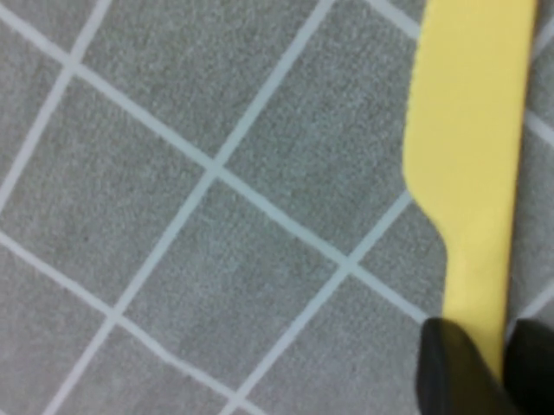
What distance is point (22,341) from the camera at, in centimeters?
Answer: 14.1 centimeters
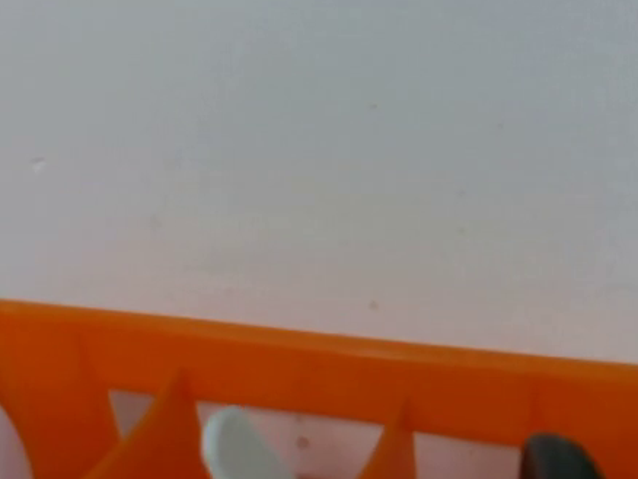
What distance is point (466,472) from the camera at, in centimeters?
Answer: 26.3 centimeters
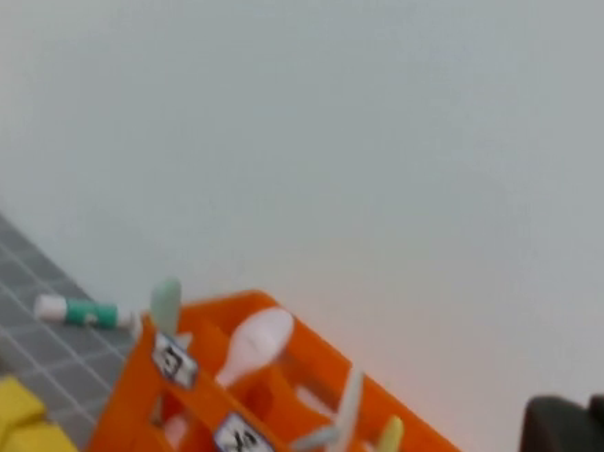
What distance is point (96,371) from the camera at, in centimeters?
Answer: 60.9 centimeters
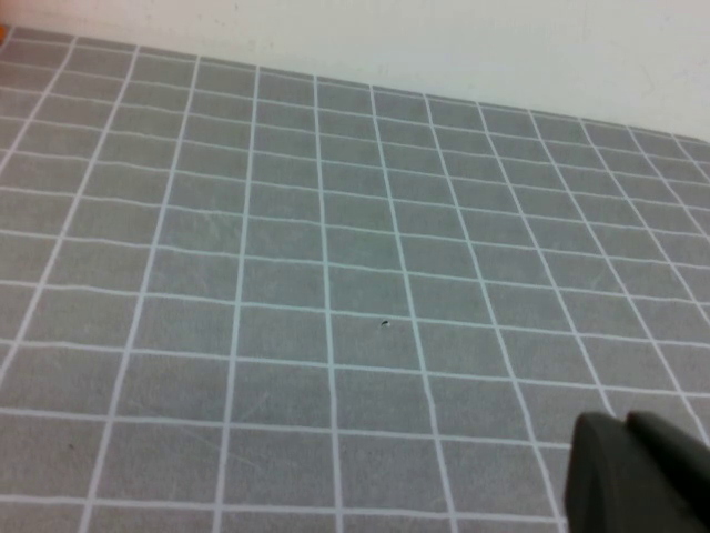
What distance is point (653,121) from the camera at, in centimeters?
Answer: 70.2 centimeters
